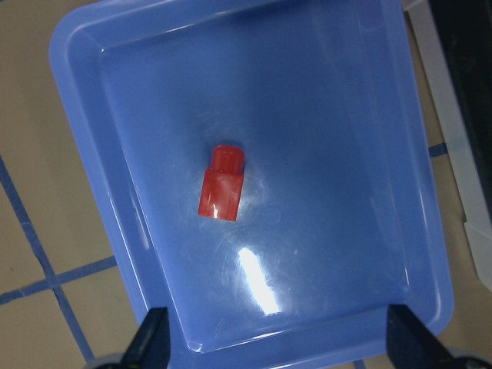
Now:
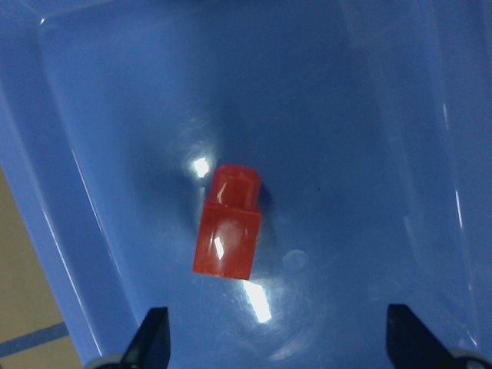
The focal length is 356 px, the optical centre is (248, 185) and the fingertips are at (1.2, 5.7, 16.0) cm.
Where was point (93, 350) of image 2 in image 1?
[134, 282]
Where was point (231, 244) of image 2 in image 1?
[223, 196]
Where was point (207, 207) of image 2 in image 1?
[208, 172]
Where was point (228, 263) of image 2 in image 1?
[221, 209]
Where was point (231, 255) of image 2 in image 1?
[222, 204]
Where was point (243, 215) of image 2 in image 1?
[231, 177]
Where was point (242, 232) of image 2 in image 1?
[230, 189]
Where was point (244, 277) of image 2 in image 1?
[232, 219]
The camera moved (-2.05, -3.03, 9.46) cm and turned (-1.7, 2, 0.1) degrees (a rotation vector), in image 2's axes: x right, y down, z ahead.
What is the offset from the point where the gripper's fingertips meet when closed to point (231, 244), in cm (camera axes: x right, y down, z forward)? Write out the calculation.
Same point in image 1: (223, 196)
Lens distortion: small
Corrected for the turn = (223, 196) rotated by (1.7, -2, -0.1) degrees = (211, 186)
Shift in y = 186 − 244 = -58 px
Pixels from centre = 186 − 185 = 1 px
Depth = (focal length × move down − pixels from centre × move ahead) ÷ shift = (356 × (-3.03) − 1 × 9.46) ÷ (-58) = (-1078.68 − 9.46) ÷ (-58) = -1088.14 ÷ (-58) = 18.8 cm
Right of the camera = (x − centre x) × depth ÷ focal length = (231 − 248) × 18.8 ÷ 356 = -0.9 cm
Down from the camera = (y − centre y) × depth ÷ focal length = (244 − 185) × 18.8 ÷ 356 = 3.1 cm
Offset = (right, down, depth) − fingertips = (-0.9, 3.1, 18.8) − (1.2, 5.7, 16.0) = (-2.1, -2.6, 2.8) cm
Between the fingers? no
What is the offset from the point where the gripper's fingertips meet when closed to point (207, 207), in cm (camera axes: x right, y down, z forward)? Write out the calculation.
Same point in image 1: (208, 172)
Lens distortion: small
Corrected for the turn = (208, 172) rotated by (1.7, -2, -0.1) degrees = (195, 161)
Shift in y = 161 − 207 = -46 px
Pixels from centre = 161 − 185 = -24 px
Depth = (focal length × move down − pixels from centre × move ahead) ÷ shift = (356 × (-3.03) − (-24) × 9.46) ÷ (-46) = (-1078.68 − (-227.04)) ÷ (-46) = -851.64 ÷ (-46) = 18.5 cm
Right of the camera = (x − centre x) × depth ÷ focal length = (207 − 248) × 18.5 ÷ 356 = -2.1 cm
Down from the camera = (y − centre y) × depth ÷ focal length = (207 − 185) × 18.5 ÷ 356 = 1.1 cm
Offset = (right, down, depth) − fingertips = (-2.1, 1.1, 18.5) − (1.2, 5.7, 16.0) = (-3.3, -4.6, 2.5) cm
Between the fingers? no
